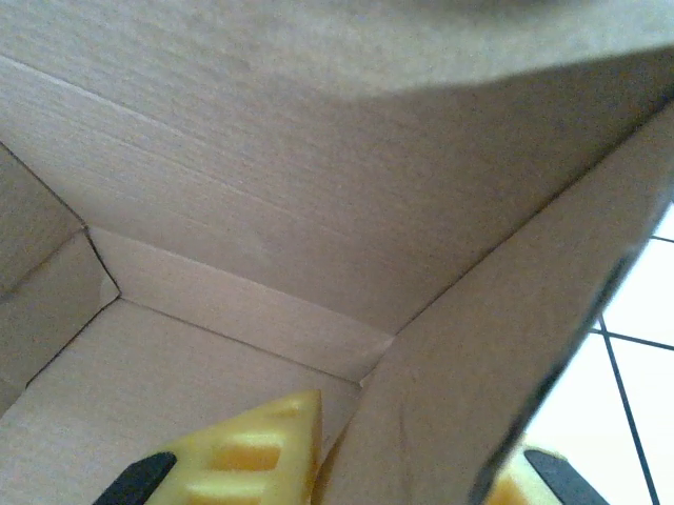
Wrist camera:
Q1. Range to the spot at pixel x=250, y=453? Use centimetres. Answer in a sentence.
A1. The z-distance from the camera to the spot at pixel x=250, y=453 is 7.1 centimeters.

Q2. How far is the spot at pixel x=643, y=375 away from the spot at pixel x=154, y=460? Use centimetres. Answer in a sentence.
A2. The spot at pixel x=643, y=375 and the spot at pixel x=154, y=460 are 26.4 centimeters apart.

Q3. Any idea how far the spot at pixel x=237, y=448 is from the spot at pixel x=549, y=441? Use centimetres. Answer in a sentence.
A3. As the crow flies, the spot at pixel x=237, y=448 to the spot at pixel x=549, y=441 is 18.4 centimeters.

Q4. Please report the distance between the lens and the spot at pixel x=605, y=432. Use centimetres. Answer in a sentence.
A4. Looking through the camera, the spot at pixel x=605, y=432 is about 20.6 centimeters away.

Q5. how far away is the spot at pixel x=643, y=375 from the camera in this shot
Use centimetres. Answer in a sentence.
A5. The camera sees the spot at pixel x=643, y=375 at a depth of 23.1 centimeters.

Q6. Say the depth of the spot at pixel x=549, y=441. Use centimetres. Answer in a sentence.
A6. Measured from the camera, the spot at pixel x=549, y=441 is 19.9 centimeters away.

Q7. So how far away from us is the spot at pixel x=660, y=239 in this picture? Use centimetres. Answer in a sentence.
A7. From where the picture was taken, the spot at pixel x=660, y=239 is about 31.2 centimeters away.

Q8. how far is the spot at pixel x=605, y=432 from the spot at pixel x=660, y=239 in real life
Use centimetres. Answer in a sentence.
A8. The distance from the spot at pixel x=660, y=239 to the spot at pixel x=605, y=432 is 18.4 centimeters.

